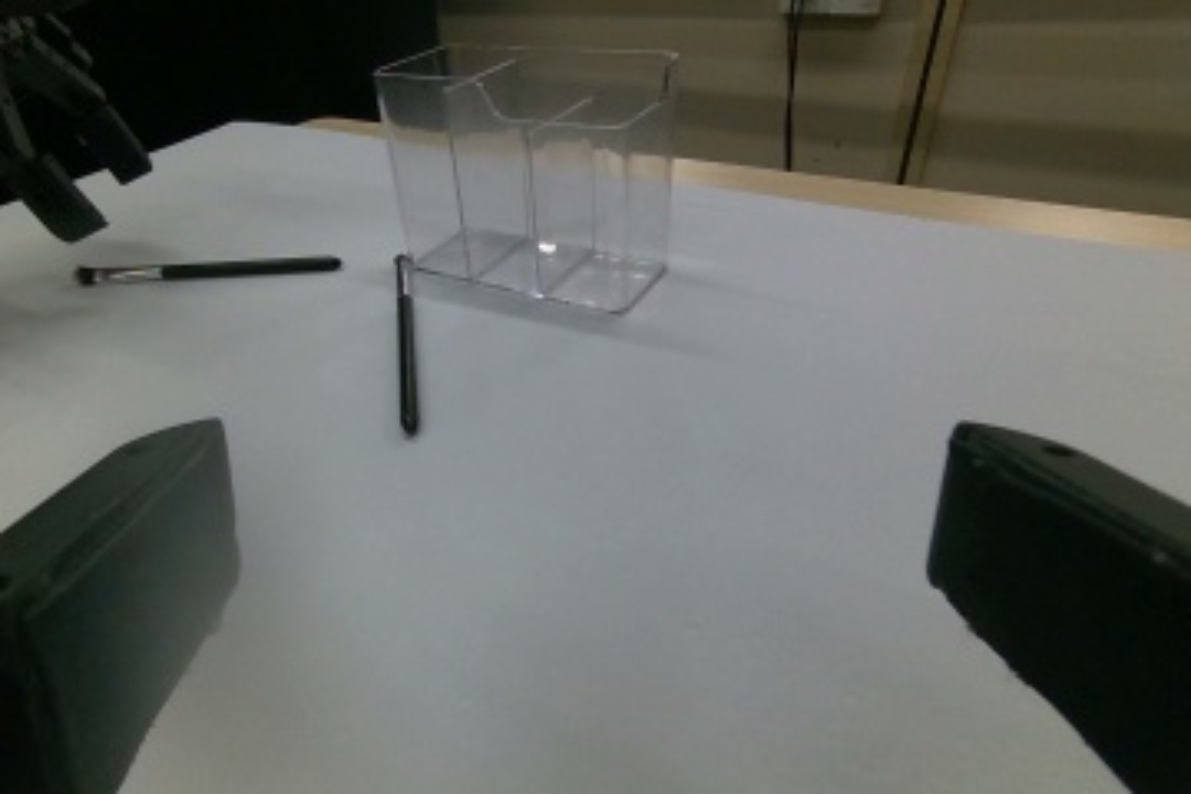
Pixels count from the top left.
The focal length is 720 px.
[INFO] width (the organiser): 0.131 m.
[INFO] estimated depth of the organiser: 0.297 m.
